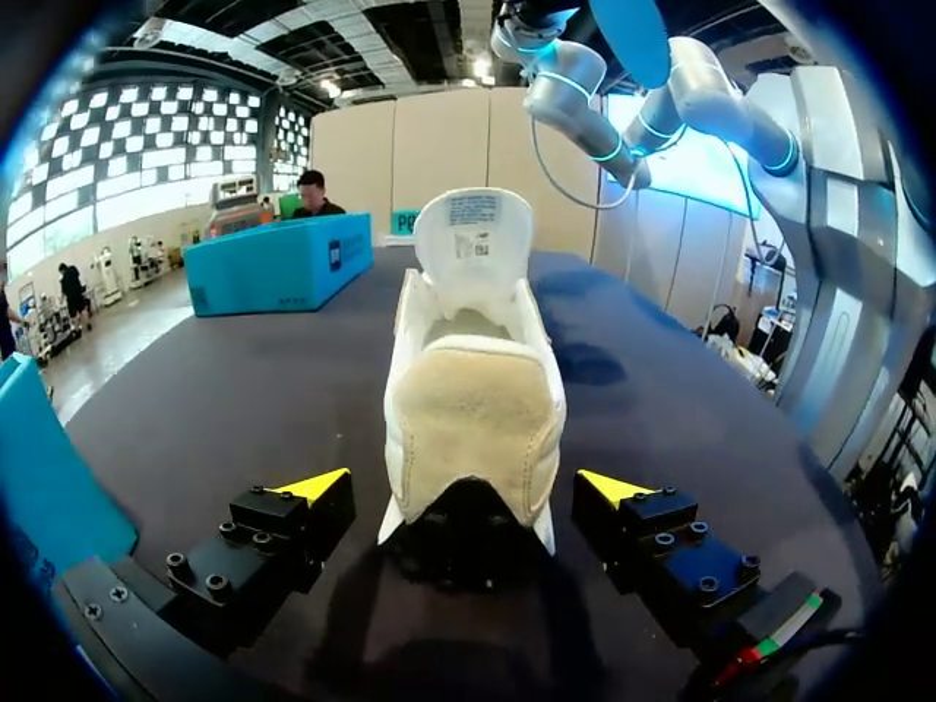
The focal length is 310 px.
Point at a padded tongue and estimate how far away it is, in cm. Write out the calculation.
Position in the image: (473, 233)
Edge pixels: (416, 257), (531, 242)
Span in pixels = √((531 − 416)² + (257 − 242)²) = 116 px
Actual span ≈ 7.4 cm
Depth = focal length × actual span ÷ span in pixels = 310 × 7.4 ÷ 116 = 19.8 cm
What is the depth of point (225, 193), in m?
2.29
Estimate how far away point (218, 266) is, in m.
0.39
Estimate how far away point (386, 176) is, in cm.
212.9
